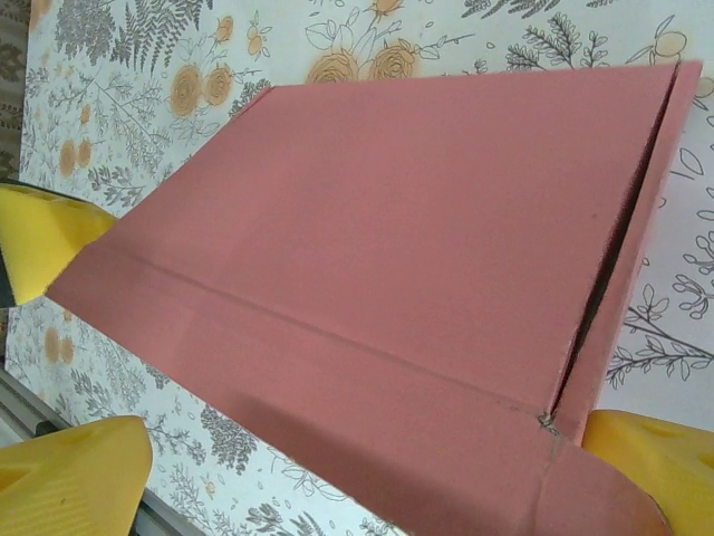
Of the spot at pixel x=364, y=408 and the spot at pixel x=297, y=203, the one nearer the lens is the spot at pixel x=364, y=408.
Judging by eye, the spot at pixel x=534, y=140 is 13 centimeters from the camera.
Looking through the camera, the spot at pixel x=552, y=108 is about 14 centimeters away.
Seen from the camera, the spot at pixel x=298, y=305 lies at a depth of 12 centimeters.
